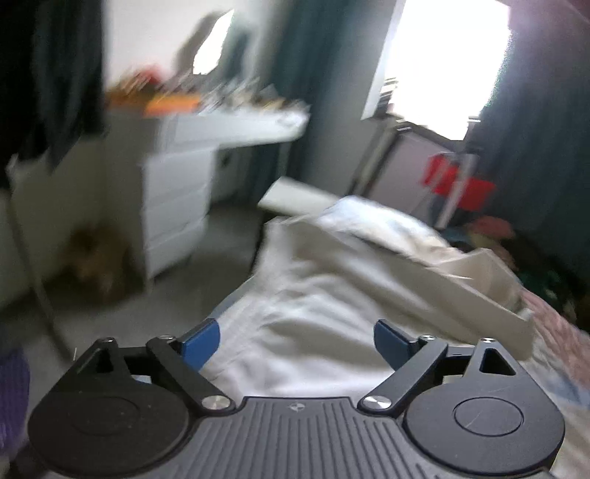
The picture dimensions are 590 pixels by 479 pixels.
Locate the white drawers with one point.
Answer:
(173, 206)

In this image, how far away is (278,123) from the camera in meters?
1.48

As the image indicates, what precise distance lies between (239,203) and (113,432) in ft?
7.12

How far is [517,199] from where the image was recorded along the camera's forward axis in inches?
53.18

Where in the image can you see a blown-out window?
(439, 63)

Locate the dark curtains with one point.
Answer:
[546, 147]

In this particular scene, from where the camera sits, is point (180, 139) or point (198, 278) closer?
point (180, 139)

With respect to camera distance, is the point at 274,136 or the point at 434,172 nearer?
the point at 434,172

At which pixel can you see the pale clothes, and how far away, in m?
(332, 295), 0.401 m

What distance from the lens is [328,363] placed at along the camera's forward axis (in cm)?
29.3

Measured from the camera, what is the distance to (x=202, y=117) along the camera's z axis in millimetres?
959

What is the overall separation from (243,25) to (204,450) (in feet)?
6.20

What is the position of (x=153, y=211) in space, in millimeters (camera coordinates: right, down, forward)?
(-567, -179, 966)

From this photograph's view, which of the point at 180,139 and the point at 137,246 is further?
the point at 137,246

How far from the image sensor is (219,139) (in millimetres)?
1111

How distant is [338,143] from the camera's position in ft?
6.14

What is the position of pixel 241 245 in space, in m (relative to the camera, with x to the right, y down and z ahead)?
(-0.351, -0.069, 1.666)

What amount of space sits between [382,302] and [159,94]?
1.02 metres

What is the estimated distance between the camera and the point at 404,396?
63 mm

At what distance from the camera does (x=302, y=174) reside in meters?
1.96

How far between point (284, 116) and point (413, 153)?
0.87 metres
